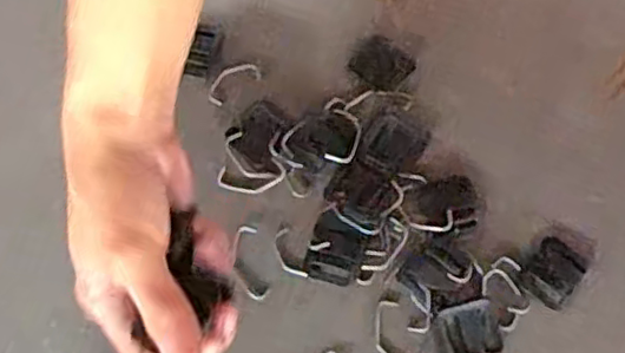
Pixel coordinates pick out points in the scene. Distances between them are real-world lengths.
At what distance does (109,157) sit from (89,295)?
64mm

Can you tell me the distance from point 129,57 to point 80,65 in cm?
2.0

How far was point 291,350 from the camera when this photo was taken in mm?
399

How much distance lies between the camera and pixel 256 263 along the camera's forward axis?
1.358 feet

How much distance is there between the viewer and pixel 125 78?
32.2 cm

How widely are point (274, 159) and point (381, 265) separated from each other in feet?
0.279

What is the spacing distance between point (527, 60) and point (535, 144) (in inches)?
1.97

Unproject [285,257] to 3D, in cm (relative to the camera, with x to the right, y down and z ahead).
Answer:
(-1.4, 4.5, 41.4)

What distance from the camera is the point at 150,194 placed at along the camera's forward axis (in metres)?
0.329

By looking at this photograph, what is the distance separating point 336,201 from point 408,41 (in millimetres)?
105

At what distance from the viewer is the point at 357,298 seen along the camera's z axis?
0.403 m

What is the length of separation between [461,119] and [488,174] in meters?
0.036

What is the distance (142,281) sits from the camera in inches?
12.31

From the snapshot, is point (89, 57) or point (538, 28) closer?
point (89, 57)

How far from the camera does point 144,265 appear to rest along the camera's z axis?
0.315 meters

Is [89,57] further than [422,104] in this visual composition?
No

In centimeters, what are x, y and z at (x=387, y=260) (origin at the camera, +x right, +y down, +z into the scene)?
(4.1, 4.5, 40.7)

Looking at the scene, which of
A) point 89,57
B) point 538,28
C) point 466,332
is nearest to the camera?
point 89,57

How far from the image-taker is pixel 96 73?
0.319 m

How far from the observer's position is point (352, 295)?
40.3 cm

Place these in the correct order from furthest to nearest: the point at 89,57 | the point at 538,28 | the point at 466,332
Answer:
1. the point at 538,28
2. the point at 466,332
3. the point at 89,57

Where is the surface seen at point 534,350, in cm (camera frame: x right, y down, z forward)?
(11.6, 9.0, 38.7)
